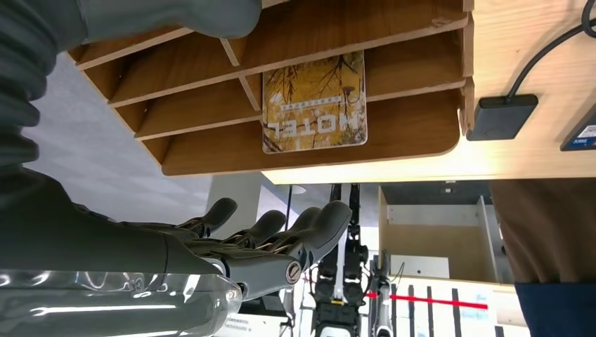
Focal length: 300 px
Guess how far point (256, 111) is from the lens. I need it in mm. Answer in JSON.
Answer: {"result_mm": 156}
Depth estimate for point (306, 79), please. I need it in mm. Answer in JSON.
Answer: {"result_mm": 145}
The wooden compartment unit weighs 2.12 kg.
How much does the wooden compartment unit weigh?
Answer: 2.12 kg
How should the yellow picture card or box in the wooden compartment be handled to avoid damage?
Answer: Grip it gently by its edges
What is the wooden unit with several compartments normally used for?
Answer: Holding and sorting small items
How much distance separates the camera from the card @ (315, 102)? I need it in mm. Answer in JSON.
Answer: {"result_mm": 142}
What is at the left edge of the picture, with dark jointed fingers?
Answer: A robot hand
